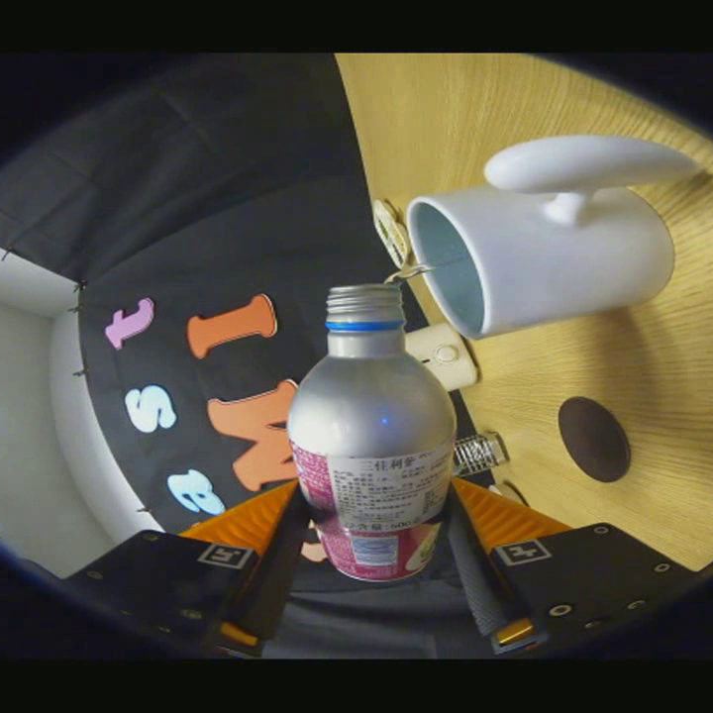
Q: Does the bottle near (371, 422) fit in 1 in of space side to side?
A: No.
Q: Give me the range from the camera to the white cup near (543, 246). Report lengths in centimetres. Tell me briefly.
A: From where the picture was taken, the white cup near (543, 246) is about 7.0 cm away.
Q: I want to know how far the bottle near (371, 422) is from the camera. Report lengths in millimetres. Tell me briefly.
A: From the viewpoint of this photo, the bottle near (371, 422) is 94 mm away.
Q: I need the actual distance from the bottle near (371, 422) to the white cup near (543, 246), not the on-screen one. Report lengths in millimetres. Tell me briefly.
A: Going straight from the bottle near (371, 422) to the white cup near (543, 246) covers 75 mm.
